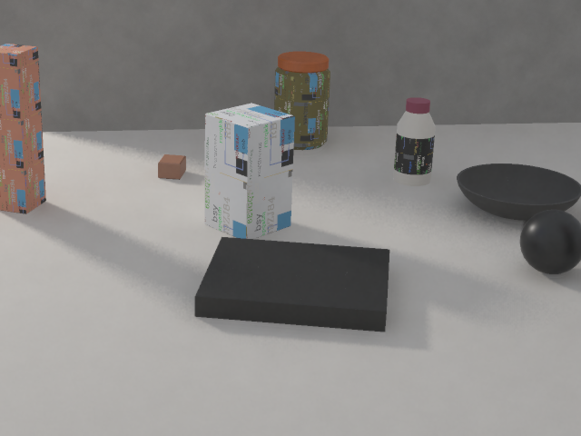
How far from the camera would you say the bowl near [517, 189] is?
1295 mm.
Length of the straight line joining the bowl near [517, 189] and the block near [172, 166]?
About 431 mm apart.
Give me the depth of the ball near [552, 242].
Close to 1042 mm.
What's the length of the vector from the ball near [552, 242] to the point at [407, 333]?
It comes to 200 mm.
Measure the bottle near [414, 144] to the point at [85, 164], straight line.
Roughly 423 mm in a straight line.
